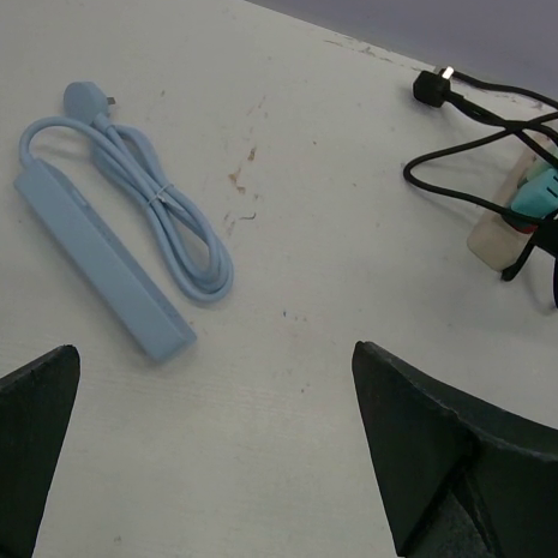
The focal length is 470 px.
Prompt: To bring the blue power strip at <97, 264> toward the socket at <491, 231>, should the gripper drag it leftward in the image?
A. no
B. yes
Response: A.

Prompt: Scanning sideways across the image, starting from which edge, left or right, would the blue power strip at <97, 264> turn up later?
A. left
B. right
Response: B.

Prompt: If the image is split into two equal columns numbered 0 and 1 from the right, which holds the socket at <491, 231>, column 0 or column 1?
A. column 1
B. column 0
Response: B.

